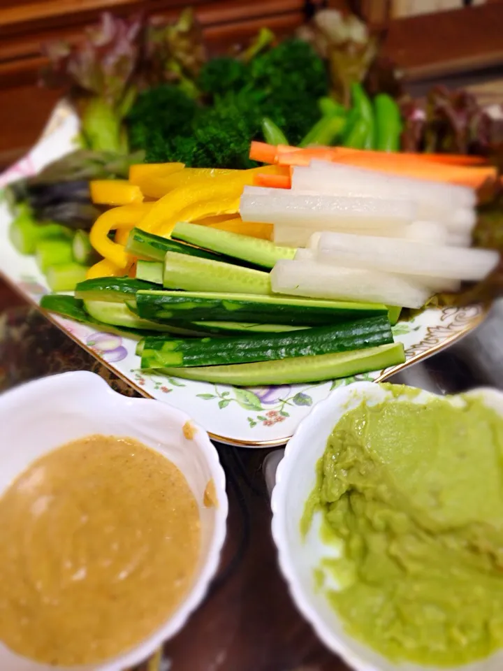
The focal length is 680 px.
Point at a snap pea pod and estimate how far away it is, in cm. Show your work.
Pixel: (360, 121)
Opposite edges: (360, 84), (360, 148)
Size in the image = 148 - 84 = 64 px
Actual size ≈ 3.5 cm
Distance from the camera = focal length * actual size / size in the image = 680 * 3.5 / 64 = 37.2 cm
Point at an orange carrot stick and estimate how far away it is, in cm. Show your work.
Pixel: (423, 169)
Opposite edges: (335, 159), (494, 177)
Size in the image = sqrt((494 - 335)^2 + (177 - 159)^2) = 160 px
Actual size ≈ 7.6 cm
Distance from the camera = focal length * actual size / size in the image = 680 * 7.6 / 160 = 32.3 cm
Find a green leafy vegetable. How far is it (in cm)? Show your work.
Pixel: (100, 77)
Opposite edges: (98, 150), (103, 13)
Size in the image = sqrt((103 - 98)^2 + (150 - 13)^2) = 137 px
Actual size ≈ 8.0 cm
Distance from the camera = focal length * actual size / size in the image = 680 * 8.0 / 137 = 39.7 cm
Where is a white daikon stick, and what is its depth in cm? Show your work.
Pixel: (406, 257)
Opposite edges: (318, 247), (495, 265)
Size in the image = sqrt((495 - 318)^2 + (265 - 247)^2) = 178 px
Actual size ≈ 7.7 cm
Distance from the camera = focal length * actual size / size in the image = 680 * 7.7 / 178 = 29.4 cm
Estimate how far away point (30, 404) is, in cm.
25.7
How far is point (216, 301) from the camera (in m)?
0.287
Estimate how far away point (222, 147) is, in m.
0.318
